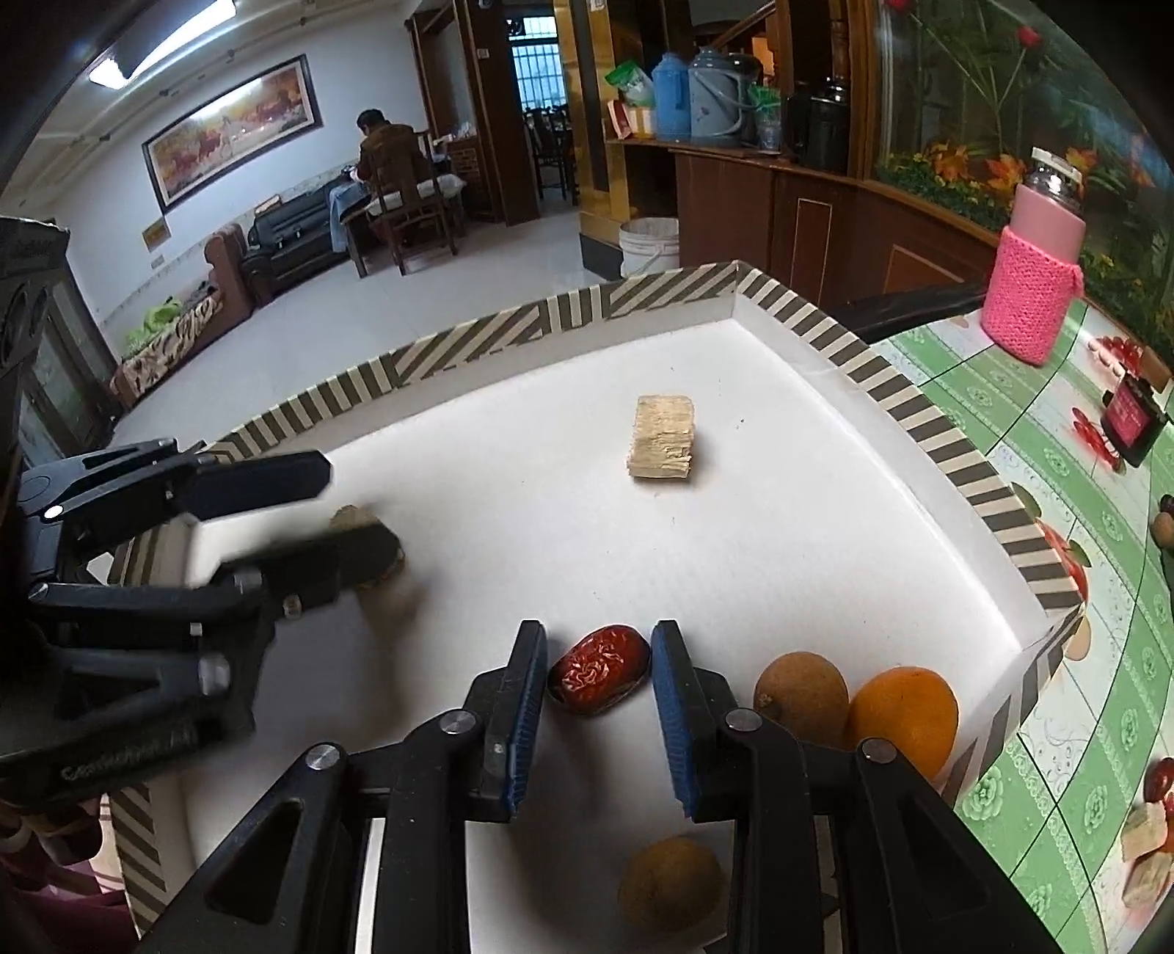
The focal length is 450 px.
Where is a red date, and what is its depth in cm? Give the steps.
Pixel: (599, 668)
Edges: (559, 703), (643, 637)
Size in pixels = √((643 − 559)² + (703 − 637)²) = 107 px
Physical size ≈ 2.9 cm
Distance = focal length × physical size / size in pixels = 450 × 2.9 / 107 = 12.2 cm
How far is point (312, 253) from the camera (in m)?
2.953
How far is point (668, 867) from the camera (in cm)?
7.9
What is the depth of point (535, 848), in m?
0.097
